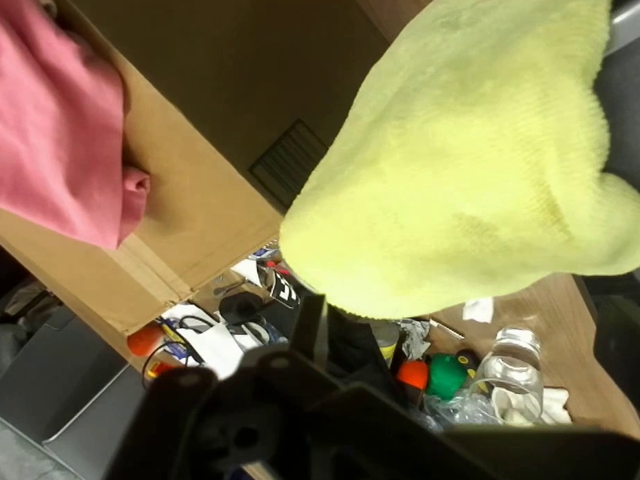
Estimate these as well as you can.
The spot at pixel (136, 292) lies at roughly 52 cm from the camera.
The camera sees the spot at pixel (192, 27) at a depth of 36 cm.
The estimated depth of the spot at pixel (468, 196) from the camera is 15 cm.
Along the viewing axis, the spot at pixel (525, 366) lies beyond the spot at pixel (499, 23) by 51 cm.
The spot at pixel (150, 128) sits 35 cm from the camera.
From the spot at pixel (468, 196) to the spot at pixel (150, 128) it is 26 cm.
